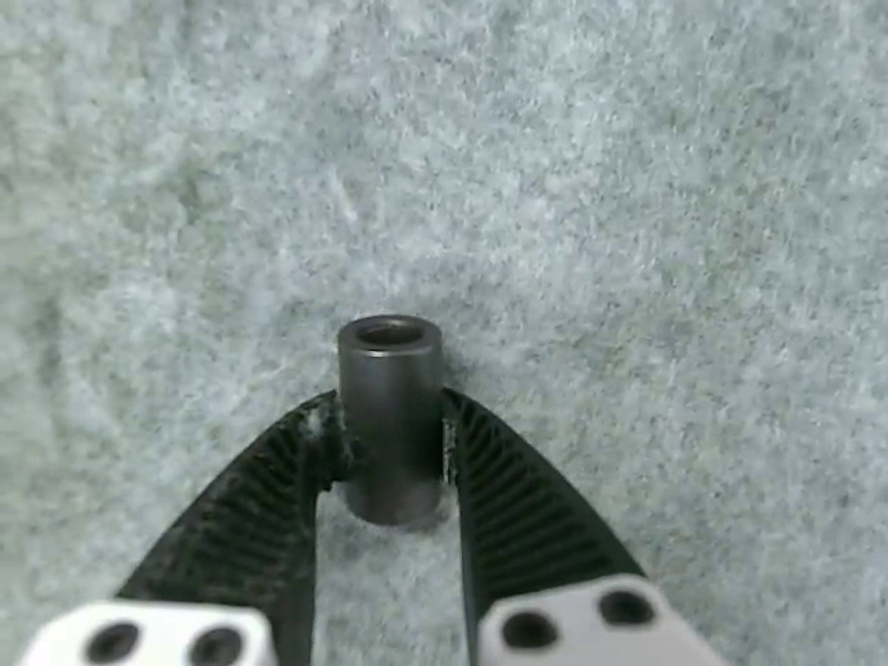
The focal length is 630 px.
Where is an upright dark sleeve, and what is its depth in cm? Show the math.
Position in the image: (390, 418)
Edge pixels: (389, 315), (395, 524)
Size in pixels = √((395 − 389)² + (524 − 315)²) = 209 px
Actual size ≈ 3.9 cm
Depth = focal length × actual size ÷ size in pixels = 630 × 3.9 ÷ 209 = 11.8 cm
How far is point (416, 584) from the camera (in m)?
0.13
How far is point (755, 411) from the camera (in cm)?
14.1
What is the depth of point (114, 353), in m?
0.11
